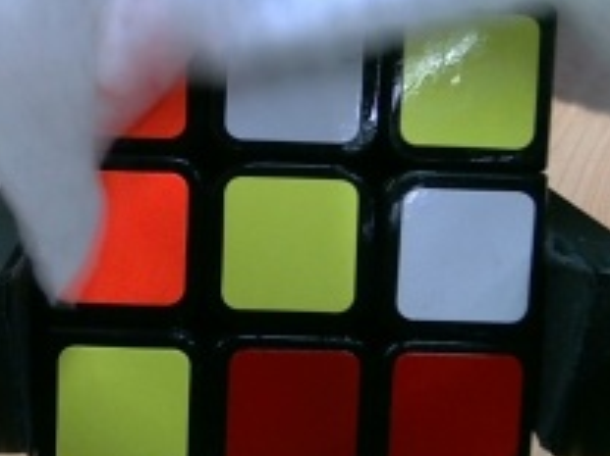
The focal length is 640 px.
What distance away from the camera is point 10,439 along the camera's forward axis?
0.074m

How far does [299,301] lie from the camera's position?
7.9cm

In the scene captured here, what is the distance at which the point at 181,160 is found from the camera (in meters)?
0.077

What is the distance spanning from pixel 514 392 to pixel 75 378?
0.175 feet

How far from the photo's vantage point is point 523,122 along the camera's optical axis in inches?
3.21

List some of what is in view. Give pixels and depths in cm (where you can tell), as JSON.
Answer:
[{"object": "wipe", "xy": [16, 30]}, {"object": "cube", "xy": [293, 269], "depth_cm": 7.9}]

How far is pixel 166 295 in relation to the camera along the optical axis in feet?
0.253

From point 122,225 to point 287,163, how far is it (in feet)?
0.071

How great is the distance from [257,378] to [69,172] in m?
0.034

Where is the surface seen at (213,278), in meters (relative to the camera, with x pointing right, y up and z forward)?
(-0.011, -0.006, 0.078)

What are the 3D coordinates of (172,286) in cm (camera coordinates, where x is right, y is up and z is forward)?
(-1.6, -0.7, 7.7)

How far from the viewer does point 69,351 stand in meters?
0.076

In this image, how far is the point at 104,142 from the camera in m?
0.075

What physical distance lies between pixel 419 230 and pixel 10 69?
5.8 centimetres

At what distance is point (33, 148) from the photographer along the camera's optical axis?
73 mm
